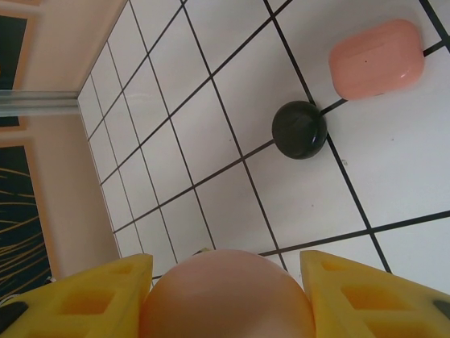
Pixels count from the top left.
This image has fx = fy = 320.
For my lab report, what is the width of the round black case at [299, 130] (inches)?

1.8in

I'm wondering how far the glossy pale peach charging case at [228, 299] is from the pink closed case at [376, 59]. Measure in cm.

18.9cm

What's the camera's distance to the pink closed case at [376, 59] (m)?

0.207m

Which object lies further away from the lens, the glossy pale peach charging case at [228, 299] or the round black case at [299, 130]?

The round black case

